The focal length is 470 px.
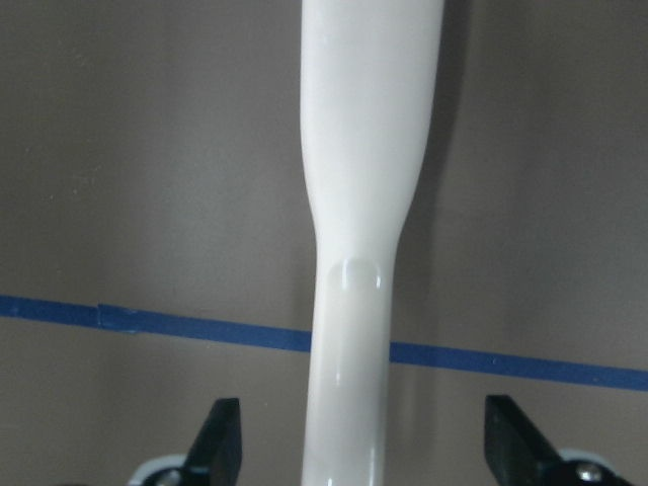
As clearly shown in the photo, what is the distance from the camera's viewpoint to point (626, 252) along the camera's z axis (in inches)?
7.74

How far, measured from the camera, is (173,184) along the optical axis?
0.188m

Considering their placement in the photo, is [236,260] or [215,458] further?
[236,260]

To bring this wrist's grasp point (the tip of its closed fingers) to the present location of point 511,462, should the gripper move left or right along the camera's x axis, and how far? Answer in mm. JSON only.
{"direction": "right", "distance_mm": 39}

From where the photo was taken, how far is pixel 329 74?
0.413ft

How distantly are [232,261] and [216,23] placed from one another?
0.092 metres

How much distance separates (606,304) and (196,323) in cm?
17.7

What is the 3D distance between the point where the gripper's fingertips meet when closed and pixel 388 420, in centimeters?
6.0

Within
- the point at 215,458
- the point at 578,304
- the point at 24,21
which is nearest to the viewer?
the point at 215,458

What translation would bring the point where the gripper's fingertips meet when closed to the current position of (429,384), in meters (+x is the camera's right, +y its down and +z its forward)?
(0.034, 0.005, 0.050)

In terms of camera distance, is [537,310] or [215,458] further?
[537,310]

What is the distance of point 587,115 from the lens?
18.4 cm

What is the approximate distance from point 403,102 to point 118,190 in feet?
0.401

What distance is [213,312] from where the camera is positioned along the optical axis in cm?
20.0

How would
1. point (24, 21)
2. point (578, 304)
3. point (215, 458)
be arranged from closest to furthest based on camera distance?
point (215, 458) < point (24, 21) < point (578, 304)

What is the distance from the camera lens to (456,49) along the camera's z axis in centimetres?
17.8

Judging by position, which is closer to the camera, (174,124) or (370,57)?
(370,57)

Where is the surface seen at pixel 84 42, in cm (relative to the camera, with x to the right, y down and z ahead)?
(-9.3, -7.5, 17.7)

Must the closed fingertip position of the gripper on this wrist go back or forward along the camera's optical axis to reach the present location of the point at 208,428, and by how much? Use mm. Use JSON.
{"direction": "back", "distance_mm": 32}

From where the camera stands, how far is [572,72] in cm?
18.0

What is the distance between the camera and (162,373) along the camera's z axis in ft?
0.679

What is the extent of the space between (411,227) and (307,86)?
0.273 feet

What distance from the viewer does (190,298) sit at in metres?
0.199

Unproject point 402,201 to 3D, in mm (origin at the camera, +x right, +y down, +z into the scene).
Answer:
(21, -11, 139)

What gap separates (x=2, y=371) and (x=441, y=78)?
22.6 cm

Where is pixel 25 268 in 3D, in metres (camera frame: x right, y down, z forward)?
(-0.128, 0.012, 0.197)

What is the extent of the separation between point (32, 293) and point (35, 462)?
0.274ft
